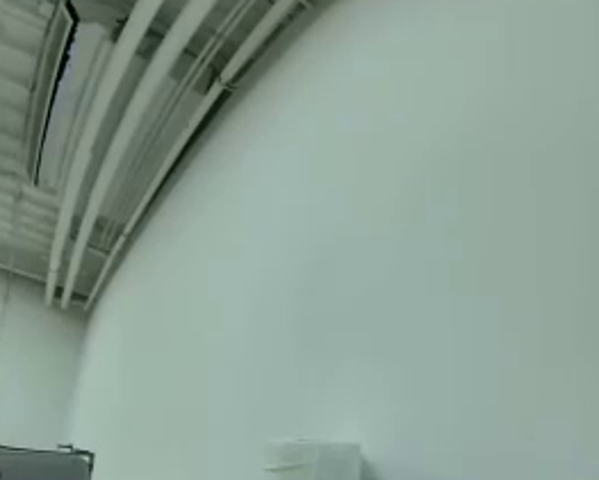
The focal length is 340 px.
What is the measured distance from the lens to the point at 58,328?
3480 mm

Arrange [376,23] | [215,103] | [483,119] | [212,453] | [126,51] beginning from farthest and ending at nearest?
[215,103] → [126,51] → [376,23] → [212,453] → [483,119]

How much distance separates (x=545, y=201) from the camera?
296 millimetres

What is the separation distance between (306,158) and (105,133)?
165.0 centimetres

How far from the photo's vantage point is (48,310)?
11.553 ft

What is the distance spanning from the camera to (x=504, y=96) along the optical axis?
402 millimetres

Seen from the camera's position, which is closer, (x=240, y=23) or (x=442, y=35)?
(x=442, y=35)

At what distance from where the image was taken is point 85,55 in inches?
62.01

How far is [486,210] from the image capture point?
346mm

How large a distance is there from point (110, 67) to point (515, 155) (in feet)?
5.70

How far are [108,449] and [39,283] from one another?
3.33 m

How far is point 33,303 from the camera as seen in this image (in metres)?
3.46

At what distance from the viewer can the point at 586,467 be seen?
161 mm

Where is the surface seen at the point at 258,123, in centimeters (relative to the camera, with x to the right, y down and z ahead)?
(-13.5, -38.7, 116.5)

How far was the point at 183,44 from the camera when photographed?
4.650 ft

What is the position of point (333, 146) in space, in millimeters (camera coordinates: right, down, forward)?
(64, -182, 681)

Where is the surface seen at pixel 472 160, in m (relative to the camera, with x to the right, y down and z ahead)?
(0.204, -0.103, 0.395)

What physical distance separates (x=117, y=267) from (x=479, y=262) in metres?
3.03

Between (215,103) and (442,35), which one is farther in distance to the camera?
(215,103)

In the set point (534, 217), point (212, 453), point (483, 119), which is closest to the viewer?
point (534, 217)

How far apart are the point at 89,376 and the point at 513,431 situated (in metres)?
2.79

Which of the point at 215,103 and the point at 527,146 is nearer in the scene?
the point at 527,146

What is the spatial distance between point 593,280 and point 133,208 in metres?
2.61
